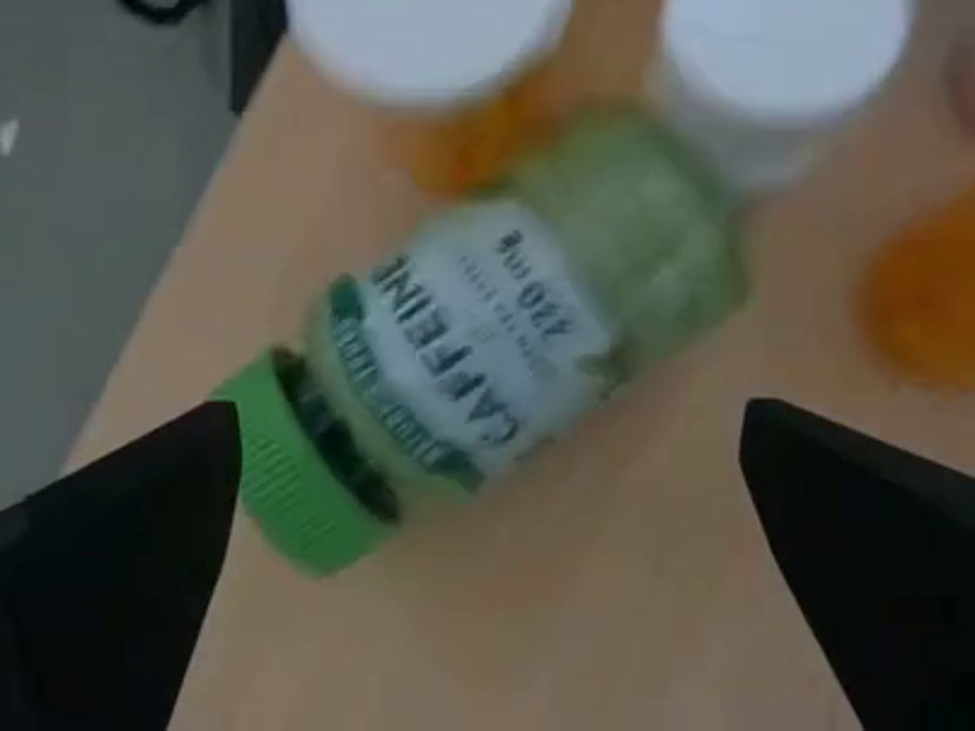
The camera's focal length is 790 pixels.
- To pass between the green medicine bottle at (494, 344) and the green cap at (296, 475) without going around either, which side of the green medicine bottle at (494, 344) should the fingers skim past, left or right?
- Left
- Which direction, left or right, would you tug the green cap at (296, 475) to get it farther from the middle of the image?
- Left
